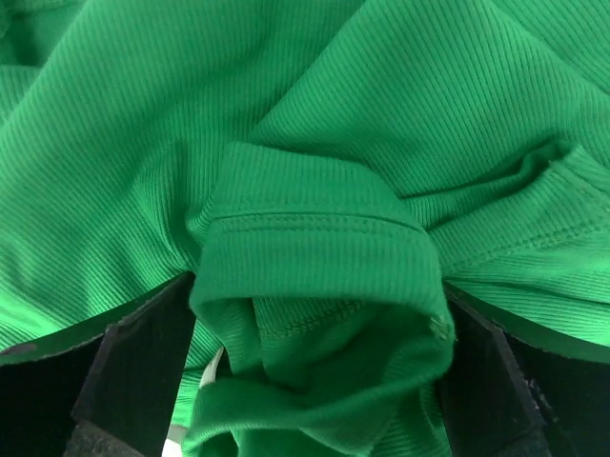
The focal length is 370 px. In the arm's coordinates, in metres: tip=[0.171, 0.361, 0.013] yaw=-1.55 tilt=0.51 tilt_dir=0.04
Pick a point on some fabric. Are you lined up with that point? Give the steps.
Fabric: at (374, 190)
Where the gripper would land: (304, 281)
Error right in the picture ≈ 0.020 m
Error up in the picture ≈ 0.045 m
Picture right, in the arm's axes = (cos(yaw), sin(yaw)) = (cos(-1.55), sin(-1.55)) = (0.021, -1.000)
Picture up, in the arm's axes = (-sin(yaw), cos(yaw)) = (1.000, 0.021)
Move = error right × picture right + error up × picture up = 0.020 × (0.021, -1.000) + 0.045 × (1.000, 0.021) = (0.045, -0.019) m
New position = tip + move = (0.171, 0.361) + (0.045, -0.019) = (0.216, 0.342) m
Distance to move = √(0.045² + (-0.019)²) = 0.049 m
Lined up (within 0.02 m)? 0.049 ≥ 0.02, so no
